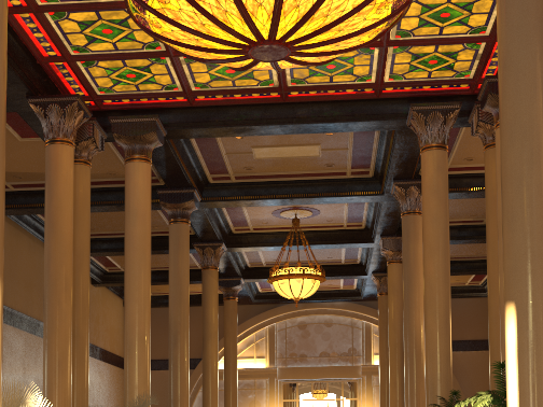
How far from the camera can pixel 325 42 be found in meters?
10.2

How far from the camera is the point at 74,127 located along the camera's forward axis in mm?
12214

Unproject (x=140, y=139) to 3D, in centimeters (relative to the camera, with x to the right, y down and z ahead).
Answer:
(-175, -82, 1281)

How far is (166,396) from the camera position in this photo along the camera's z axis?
28.1 metres

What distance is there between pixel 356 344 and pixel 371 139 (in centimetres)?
1423

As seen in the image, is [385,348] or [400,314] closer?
[400,314]

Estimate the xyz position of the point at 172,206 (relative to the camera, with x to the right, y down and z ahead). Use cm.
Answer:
(-166, 7, 1610)

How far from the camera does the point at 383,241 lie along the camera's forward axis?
64.9 ft

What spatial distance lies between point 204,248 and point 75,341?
7947mm

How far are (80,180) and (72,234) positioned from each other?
1123 mm

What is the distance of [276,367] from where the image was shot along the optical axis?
2791 cm

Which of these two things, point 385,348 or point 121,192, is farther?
point 385,348

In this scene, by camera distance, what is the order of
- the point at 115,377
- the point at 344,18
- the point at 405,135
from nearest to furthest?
1. the point at 344,18
2. the point at 405,135
3. the point at 115,377

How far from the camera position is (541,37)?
6893mm

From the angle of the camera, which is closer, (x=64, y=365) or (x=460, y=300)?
(x=64, y=365)

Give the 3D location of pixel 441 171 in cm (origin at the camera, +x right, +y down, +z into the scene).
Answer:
(220, -39, 1248)

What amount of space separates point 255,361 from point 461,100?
650 inches

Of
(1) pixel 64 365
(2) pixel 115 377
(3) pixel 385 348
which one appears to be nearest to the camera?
(1) pixel 64 365

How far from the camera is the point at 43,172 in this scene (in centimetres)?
1617

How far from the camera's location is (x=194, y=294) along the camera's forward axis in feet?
91.9

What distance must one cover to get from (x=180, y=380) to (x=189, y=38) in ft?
22.8

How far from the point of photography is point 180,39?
33.9 feet

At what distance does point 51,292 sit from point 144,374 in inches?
64.6
